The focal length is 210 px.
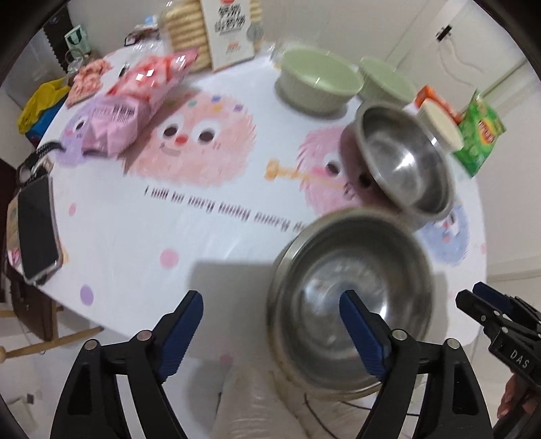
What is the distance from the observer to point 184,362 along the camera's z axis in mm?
172

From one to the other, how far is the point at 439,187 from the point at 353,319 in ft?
0.90

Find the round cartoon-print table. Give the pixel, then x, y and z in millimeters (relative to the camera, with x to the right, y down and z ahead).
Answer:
(168, 216), at (-106, -20, 199)

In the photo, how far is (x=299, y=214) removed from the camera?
21.9cm

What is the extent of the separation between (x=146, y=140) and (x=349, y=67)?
11.80 inches

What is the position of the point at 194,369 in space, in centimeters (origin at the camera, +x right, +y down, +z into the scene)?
(-7.8, 13.6, 17.2)

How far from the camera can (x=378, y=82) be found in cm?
22.2

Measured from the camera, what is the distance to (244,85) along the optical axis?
248 mm

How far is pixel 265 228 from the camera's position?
0.21 m

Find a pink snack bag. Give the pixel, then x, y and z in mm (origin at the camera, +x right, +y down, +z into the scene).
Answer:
(131,104), at (-150, -141, 154)

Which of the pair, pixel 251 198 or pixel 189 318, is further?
pixel 251 198

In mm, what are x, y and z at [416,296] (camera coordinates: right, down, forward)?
(160, 67, 183)

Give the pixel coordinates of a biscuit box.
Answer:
(226, 29)

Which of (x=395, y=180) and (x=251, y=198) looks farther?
(x=395, y=180)

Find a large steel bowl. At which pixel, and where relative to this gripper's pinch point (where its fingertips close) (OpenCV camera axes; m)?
[327, 281], offset (0.059, 0.013, 0.079)

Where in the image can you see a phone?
(35, 232)

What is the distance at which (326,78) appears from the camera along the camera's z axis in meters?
0.25

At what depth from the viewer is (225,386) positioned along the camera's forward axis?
6.78 inches

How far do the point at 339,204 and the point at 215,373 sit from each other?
0.748 ft

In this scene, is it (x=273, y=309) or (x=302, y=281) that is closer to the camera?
(x=273, y=309)

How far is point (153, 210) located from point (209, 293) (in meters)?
0.11

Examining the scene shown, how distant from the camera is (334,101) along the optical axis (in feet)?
0.71
